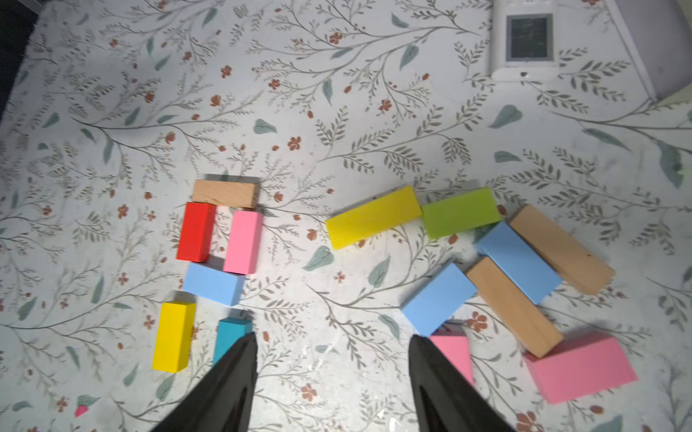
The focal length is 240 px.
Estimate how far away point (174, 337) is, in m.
0.246
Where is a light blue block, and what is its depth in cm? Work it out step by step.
Position in the image: (433, 303)
Edge pixels: (412, 323), (465, 276)
Apparent size = √((465 − 412)² + (323 − 276)²) = 71 px
Physical size ≈ 5.9 cm
Distance from the camera = focal length × physical size / apparent size = 240 × 5.9 / 71 = 19.9 cm
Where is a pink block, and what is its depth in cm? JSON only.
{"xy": [587, 366], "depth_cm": 18.0}
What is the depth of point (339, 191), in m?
0.257
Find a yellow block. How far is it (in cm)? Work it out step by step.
Position in the image: (395, 209)
Edge pixels: (329, 235), (417, 200)
Apparent size = √((417 − 329)² + (235 − 200)²) = 95 px
Physical size ≈ 8.8 cm
Distance from the camera = focal length × physical size / apparent size = 240 × 8.8 / 95 = 22.2 cm
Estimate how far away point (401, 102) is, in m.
0.263
